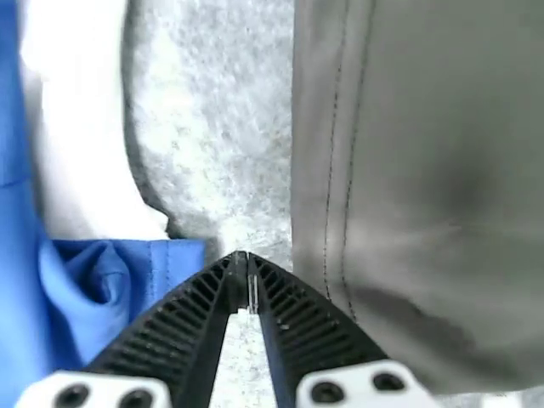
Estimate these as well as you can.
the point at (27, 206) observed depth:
4.0 in
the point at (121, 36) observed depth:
4.4 in
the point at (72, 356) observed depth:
4.6 in
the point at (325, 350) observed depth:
3.4 in
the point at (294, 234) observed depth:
5.5 in
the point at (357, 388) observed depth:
2.8 in
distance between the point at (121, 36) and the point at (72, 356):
3.8 in
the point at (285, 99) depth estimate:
4.9 in
